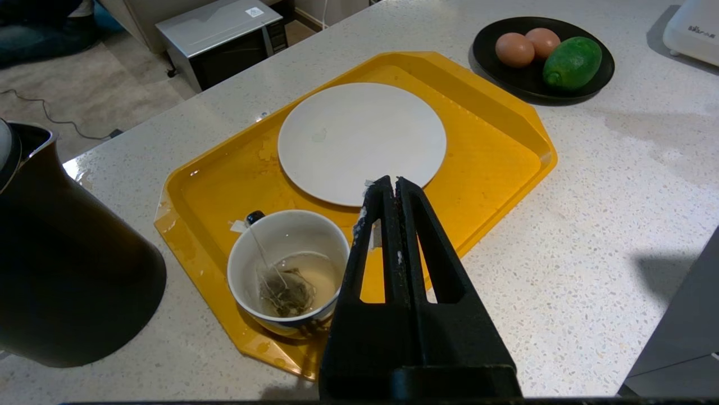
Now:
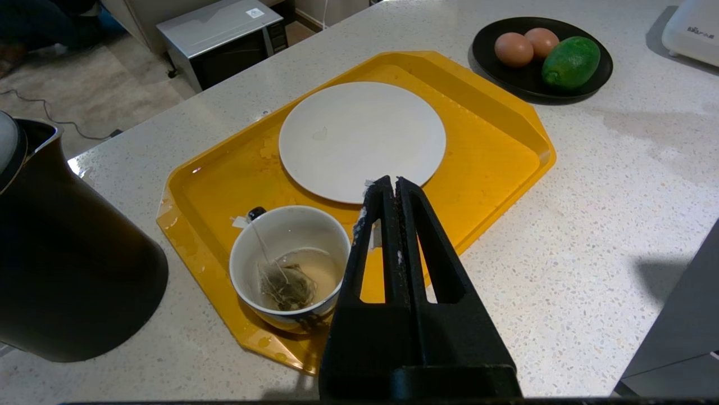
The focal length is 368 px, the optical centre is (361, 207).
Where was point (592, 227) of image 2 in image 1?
[594, 230]
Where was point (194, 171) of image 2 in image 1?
[192, 173]
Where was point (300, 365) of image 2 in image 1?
[299, 371]
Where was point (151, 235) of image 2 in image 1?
[149, 238]
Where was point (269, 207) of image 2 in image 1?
[268, 211]
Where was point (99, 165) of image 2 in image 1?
[97, 167]
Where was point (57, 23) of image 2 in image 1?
[55, 22]
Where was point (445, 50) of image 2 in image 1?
[445, 51]
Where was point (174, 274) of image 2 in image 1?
[172, 278]
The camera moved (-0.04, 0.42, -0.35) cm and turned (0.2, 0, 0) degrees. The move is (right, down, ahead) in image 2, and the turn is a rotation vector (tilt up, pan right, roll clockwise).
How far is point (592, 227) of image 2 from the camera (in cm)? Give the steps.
Same point in image 1: (594, 230)
Lens distortion: small
Corrected for the turn = (594, 230) rotated by (-0.2, 0, 0) degrees = (594, 231)
Disparity in y = 231 - 227 = 4 px, too small to triangulate
Depth by eye ≈ 40.3 cm
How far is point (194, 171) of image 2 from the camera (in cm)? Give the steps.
Same point in image 1: (192, 173)
Lens distortion: small
Corrected for the turn = (192, 173) rotated by (-0.2, 0, 0) degrees = (192, 174)
Disparity in y = 174 - 171 = 3 px, too small to triangulate
Depth by eye ≈ 44.2 cm
